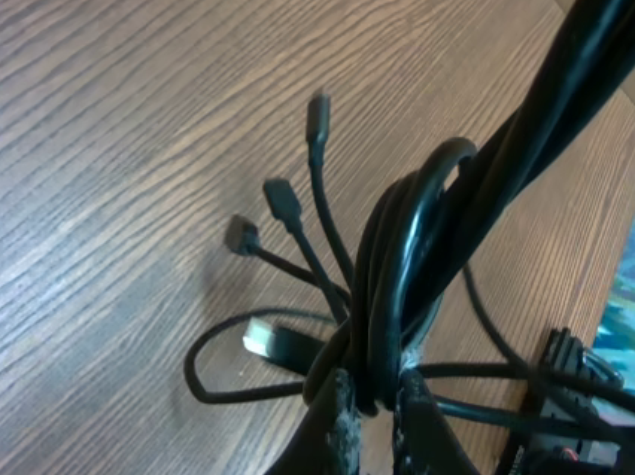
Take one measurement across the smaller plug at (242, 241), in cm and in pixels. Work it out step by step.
True size ≈ 2.8 cm
Edge pixels: (242, 216), (242, 255)
Size in the image = 255 − 216 = 39 px
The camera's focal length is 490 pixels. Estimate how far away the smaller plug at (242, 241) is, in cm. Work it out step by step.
Depth = focal length × true size / size in the image = 490 × 2.8 / 39 = 35.2 cm
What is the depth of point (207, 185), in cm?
33.8
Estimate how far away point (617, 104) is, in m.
0.679
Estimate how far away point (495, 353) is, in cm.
44.1
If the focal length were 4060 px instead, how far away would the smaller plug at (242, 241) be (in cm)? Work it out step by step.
Depth = focal length × true size / size in the image = 4060 × 2.8 / 39 = 291.5 cm
